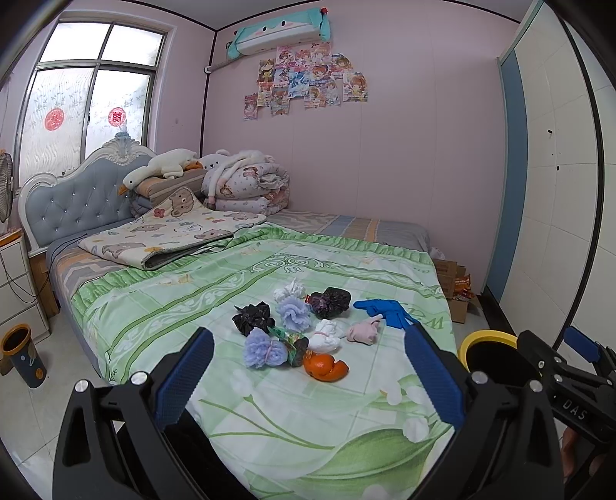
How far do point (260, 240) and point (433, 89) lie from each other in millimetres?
1744

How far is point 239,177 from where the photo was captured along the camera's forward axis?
1567 mm

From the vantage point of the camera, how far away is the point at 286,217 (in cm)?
175.9

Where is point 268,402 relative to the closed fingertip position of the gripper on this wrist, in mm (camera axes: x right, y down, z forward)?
(-54, 158, 149)

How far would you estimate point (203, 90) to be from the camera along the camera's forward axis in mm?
2017

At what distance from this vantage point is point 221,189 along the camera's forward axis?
164.2cm

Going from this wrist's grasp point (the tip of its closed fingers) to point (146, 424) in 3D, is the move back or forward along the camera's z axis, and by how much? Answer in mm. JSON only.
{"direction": "back", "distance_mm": 87}

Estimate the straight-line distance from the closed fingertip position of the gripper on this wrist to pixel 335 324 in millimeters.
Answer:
320

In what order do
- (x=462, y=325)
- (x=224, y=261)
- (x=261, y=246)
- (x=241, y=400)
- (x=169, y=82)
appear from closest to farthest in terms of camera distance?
(x=241, y=400) → (x=224, y=261) → (x=261, y=246) → (x=462, y=325) → (x=169, y=82)

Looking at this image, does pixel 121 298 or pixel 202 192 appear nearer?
pixel 121 298

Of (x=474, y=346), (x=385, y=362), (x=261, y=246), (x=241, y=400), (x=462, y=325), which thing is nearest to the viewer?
(x=241, y=400)

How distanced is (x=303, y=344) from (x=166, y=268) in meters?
0.612

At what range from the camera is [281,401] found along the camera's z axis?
0.936ft

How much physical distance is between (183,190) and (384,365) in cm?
170.7

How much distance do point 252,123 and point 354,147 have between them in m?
1.050

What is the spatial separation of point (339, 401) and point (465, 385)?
0.273 m

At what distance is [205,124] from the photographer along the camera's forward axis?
7.297 ft

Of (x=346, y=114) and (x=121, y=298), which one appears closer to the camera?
(x=121, y=298)

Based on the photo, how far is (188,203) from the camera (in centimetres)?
155.5

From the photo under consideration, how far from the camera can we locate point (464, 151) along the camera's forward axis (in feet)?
4.486

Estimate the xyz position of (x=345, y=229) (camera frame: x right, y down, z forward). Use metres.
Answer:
(0.227, -0.205, 1.447)

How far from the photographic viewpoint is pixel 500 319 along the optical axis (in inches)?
45.42

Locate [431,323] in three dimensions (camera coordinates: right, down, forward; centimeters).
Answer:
(30.0, 15.0, 51.1)

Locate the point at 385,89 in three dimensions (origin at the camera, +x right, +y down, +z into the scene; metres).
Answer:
(0.612, -1.379, 1.444)

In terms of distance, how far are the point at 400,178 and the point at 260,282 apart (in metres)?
1.495

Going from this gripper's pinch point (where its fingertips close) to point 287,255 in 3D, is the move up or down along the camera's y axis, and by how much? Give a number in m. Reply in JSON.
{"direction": "up", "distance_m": 0.059}

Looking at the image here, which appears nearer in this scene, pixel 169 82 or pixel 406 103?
pixel 406 103
